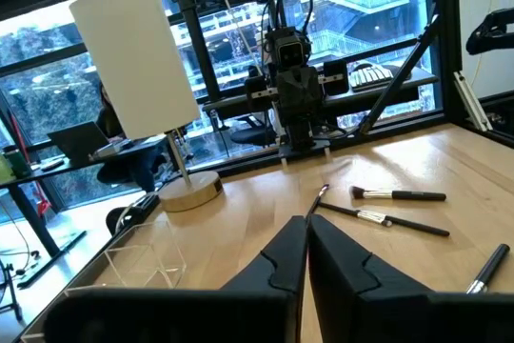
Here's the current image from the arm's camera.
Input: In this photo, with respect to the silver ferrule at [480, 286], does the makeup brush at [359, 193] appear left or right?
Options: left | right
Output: left
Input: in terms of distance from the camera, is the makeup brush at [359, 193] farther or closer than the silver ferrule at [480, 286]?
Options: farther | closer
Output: farther
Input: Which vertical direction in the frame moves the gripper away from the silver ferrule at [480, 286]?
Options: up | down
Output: up
